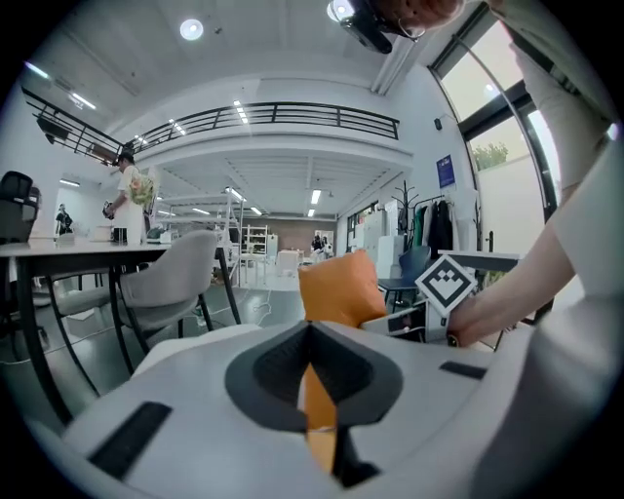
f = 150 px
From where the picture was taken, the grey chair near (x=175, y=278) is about 1.4 ft away.
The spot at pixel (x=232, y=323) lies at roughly 3.9 ft from the camera.
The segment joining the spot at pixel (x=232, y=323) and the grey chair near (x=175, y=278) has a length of 3.2 ft.
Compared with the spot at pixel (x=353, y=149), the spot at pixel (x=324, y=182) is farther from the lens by 5.9 ft.
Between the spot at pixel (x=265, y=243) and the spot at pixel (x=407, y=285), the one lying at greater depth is the spot at pixel (x=265, y=243).
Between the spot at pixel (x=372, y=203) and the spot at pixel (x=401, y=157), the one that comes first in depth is the spot at pixel (x=401, y=157).
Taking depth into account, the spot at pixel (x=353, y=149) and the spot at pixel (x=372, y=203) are 7.8 ft apart.
